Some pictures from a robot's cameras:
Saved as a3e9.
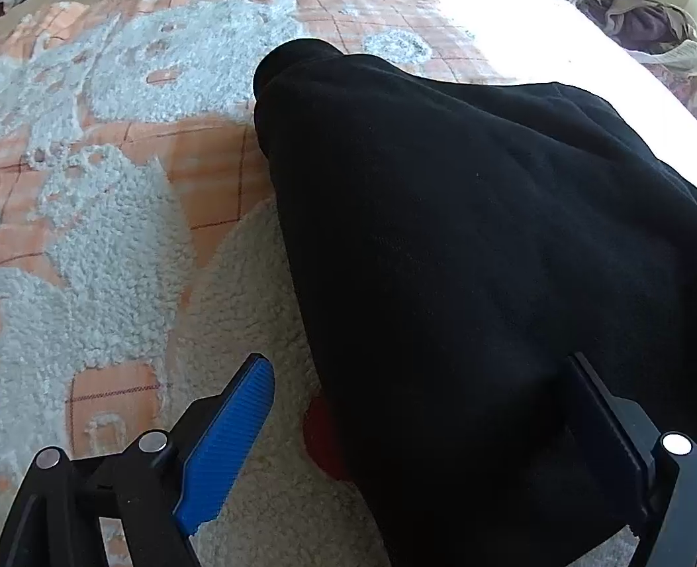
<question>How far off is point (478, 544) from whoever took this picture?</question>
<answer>88 mm.</answer>
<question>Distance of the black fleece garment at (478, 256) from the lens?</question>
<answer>121 mm.</answer>
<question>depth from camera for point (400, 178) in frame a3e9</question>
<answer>133 mm.</answer>
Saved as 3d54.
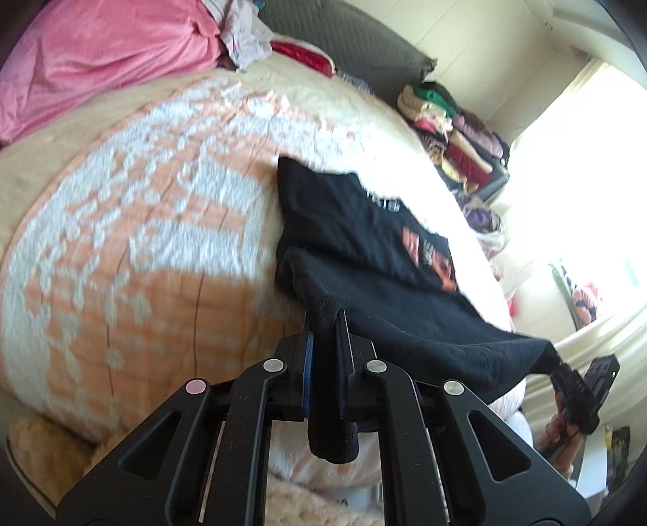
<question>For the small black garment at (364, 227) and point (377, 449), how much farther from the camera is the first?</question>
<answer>164 mm.</answer>
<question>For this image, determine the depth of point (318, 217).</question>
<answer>301 mm.</answer>
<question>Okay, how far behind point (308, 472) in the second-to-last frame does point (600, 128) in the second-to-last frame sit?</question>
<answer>25 mm.</answer>
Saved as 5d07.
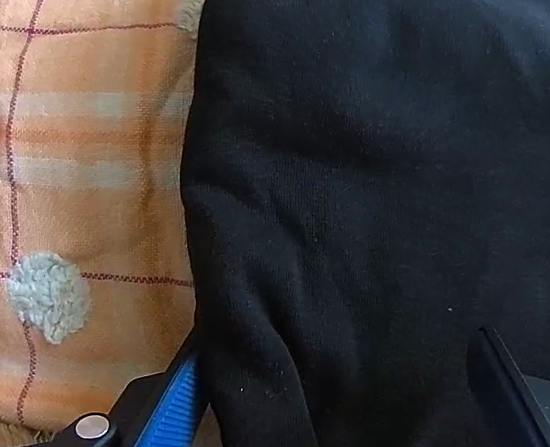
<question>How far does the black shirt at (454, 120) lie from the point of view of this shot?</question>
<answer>127 mm.</answer>
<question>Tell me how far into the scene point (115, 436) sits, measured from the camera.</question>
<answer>72 mm.</answer>
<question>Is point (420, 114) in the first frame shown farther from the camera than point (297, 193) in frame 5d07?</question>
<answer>Yes.</answer>
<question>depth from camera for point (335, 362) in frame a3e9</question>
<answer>121 mm.</answer>
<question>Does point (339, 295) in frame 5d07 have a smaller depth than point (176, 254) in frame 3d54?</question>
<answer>Yes.</answer>
